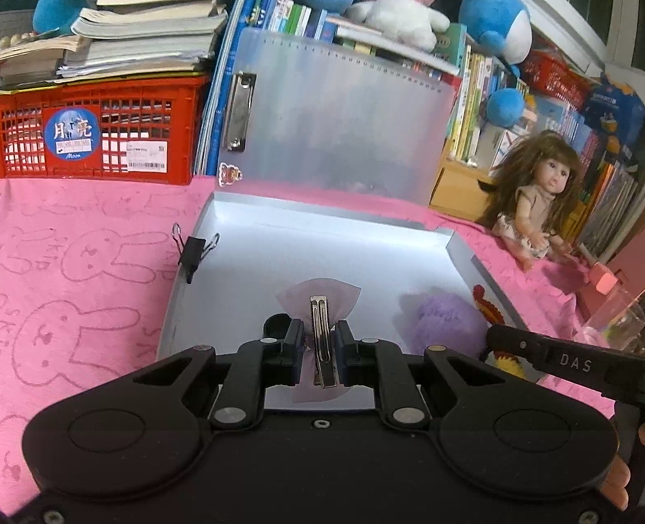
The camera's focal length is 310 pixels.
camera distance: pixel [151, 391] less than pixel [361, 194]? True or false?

True

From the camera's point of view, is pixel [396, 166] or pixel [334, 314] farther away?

Pixel [396, 166]

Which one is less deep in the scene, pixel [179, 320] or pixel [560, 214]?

Pixel [179, 320]

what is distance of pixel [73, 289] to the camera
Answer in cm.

~18.6 centimeters

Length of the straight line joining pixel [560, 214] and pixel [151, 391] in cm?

~62.3 centimeters

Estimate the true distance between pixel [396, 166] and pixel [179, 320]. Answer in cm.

~36.5 centimeters

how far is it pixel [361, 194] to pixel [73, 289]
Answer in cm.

~38.1 centimeters

